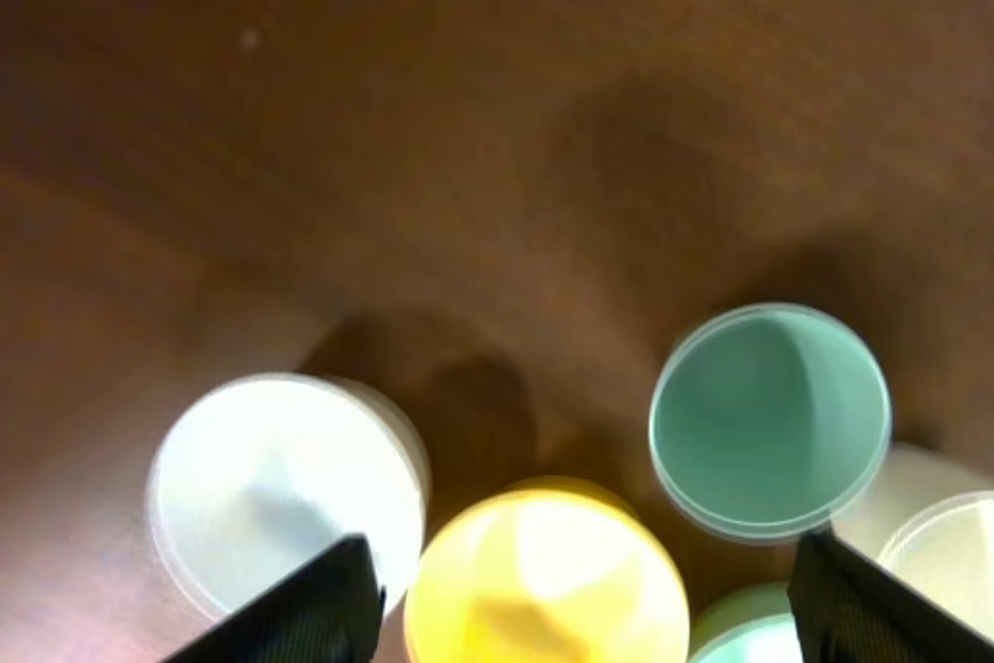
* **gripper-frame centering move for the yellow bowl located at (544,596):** 2 cm left, 18 cm down.
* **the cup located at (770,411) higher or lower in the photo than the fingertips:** Higher.
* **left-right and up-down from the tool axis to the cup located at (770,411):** 8 cm right, 8 cm down.
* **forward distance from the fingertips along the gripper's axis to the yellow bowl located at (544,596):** 15 cm.
